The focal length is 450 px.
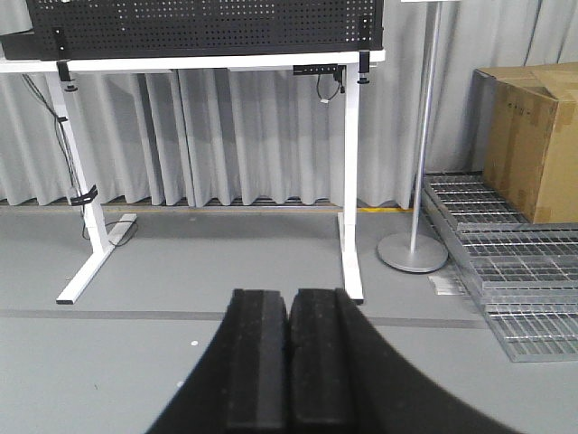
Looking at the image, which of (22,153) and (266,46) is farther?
(22,153)

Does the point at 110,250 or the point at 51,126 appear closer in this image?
the point at 110,250

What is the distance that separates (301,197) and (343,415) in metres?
2.213

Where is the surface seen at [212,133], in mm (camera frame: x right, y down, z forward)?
(-354, -335, 2130)

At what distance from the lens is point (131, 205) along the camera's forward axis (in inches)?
92.30

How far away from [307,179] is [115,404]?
1323mm

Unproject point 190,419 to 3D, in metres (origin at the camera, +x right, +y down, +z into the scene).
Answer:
(-0.015, 0.034, 0.071)

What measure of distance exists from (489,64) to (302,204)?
3.553 feet

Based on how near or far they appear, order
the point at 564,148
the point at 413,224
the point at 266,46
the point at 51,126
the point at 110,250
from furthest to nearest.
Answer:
the point at 51,126 → the point at 110,250 → the point at 413,224 → the point at 564,148 → the point at 266,46

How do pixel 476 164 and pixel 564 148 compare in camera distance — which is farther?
pixel 476 164

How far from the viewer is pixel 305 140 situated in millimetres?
2139

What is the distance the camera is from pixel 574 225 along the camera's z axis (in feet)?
5.366

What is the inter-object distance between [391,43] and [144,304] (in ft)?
4.782

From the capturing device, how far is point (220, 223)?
2.172 meters

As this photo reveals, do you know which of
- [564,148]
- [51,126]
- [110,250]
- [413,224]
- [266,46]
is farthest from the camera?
[51,126]

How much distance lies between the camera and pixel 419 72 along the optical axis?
195.9cm

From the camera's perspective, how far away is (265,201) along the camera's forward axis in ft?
7.584

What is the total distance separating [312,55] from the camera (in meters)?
1.285

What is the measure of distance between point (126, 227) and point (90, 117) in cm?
56.3

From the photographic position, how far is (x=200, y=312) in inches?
61.99

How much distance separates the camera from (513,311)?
4.807 ft

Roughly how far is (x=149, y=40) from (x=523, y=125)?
52.00 inches

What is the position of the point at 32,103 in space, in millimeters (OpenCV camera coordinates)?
(-1224, -482, 2173)
